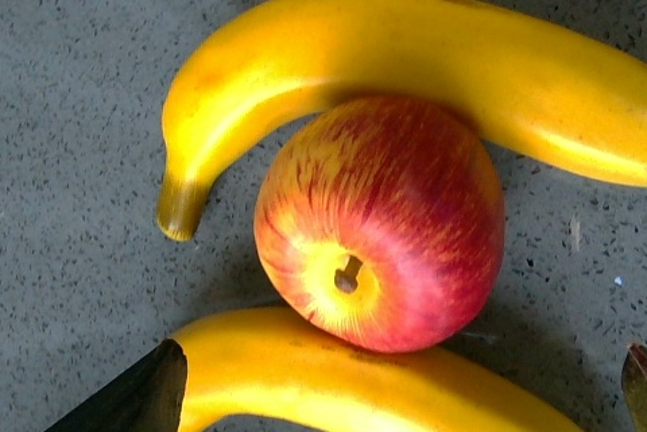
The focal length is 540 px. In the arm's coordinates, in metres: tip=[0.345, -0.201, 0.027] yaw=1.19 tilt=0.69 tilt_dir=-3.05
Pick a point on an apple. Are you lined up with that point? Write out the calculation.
Apple: at (380, 222)
Spot straight below the gripper: (441, 341)
Gap right in the picture ~ -0.011 m
Gap up in the picture ~ 0.029 m
Picture right, in the arm's axes = (cos(yaw), sin(yaw)) = (cos(1.19), sin(1.19)) = (0.372, 0.928)
Picture up, in the arm's axes = (-sin(yaw), cos(yaw)) = (-0.928, 0.372)
Move = gap right * picture right + gap up * picture up = -0.011 * (0.372, 0.928) + 0.029 * (-0.928, 0.372) = (-0.031, 0.001) m
Target = tip + move = (0.345, -0.201) + (-0.031, 0.001) = (0.314, -0.200) m
Distance to move = sqrt((-0.031)**2 + 0.001**2) = 0.031 m
Lined up (within 0.02 m)? 0.031 >= 0.02, so no
